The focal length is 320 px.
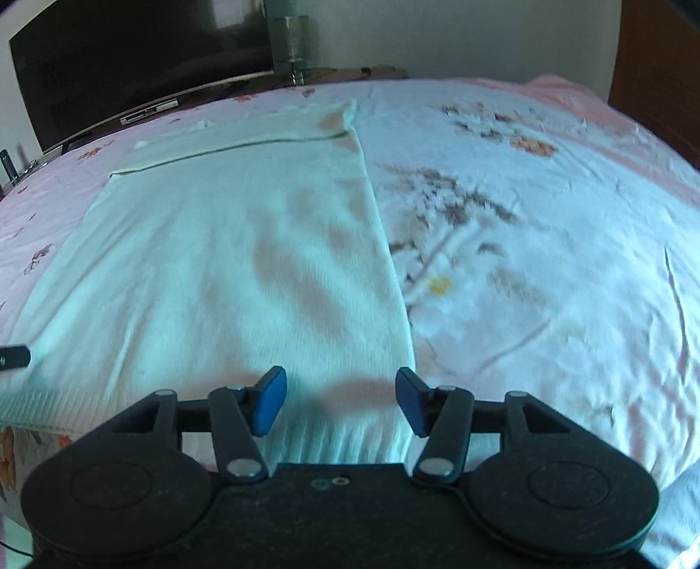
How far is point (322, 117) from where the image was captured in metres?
0.426

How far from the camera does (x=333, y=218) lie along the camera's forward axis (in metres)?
0.263

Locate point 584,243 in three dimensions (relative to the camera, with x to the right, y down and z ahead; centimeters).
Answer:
(22.5, -4.9, 23.6)

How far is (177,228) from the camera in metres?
0.272

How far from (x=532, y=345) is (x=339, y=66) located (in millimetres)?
1406

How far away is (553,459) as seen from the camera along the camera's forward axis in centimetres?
5.1

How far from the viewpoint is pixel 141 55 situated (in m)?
0.791

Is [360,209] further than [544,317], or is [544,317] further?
[360,209]

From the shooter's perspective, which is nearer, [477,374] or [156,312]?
[477,374]

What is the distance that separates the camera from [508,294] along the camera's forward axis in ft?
0.664

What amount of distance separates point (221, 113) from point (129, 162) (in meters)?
0.237

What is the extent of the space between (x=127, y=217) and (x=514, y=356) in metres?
0.389

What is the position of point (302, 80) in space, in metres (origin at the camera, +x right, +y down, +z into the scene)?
(-0.147, -0.819, 1.036)

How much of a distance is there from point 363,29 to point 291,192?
4.099ft

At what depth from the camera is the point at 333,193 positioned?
29.0cm

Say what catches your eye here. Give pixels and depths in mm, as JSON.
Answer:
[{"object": "television", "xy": [131, 57], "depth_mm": 784}, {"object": "pale garment", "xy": [228, 244], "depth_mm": 249}, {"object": "floral bedsheet", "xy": [546, 228], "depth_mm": 252}]

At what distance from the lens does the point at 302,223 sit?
0.854 ft

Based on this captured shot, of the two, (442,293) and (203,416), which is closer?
(203,416)
